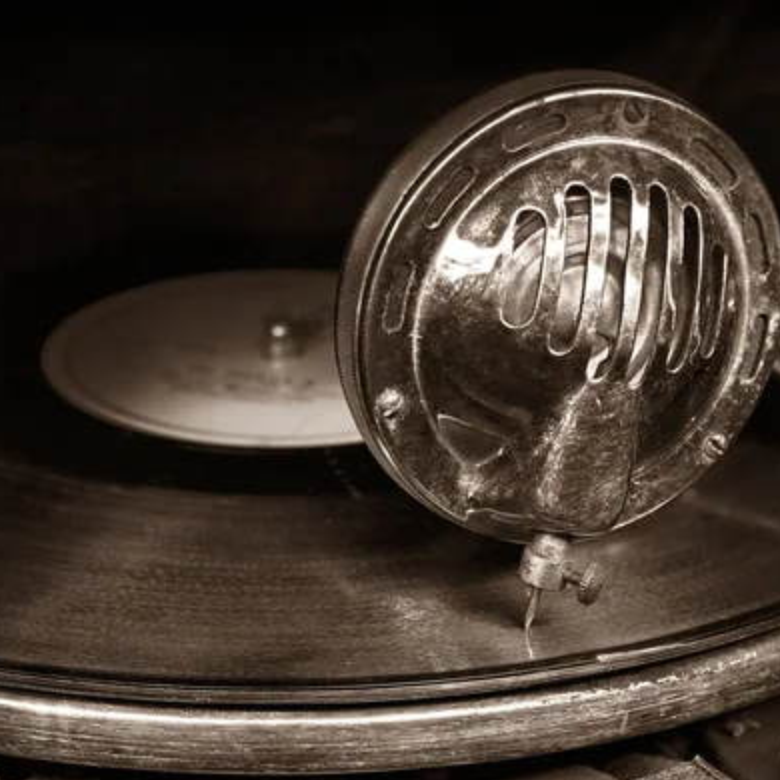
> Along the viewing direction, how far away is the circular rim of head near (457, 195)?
322 millimeters
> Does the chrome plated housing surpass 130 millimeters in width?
no
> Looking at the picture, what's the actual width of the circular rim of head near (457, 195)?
56 millimeters
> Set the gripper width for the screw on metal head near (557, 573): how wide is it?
11 millimeters
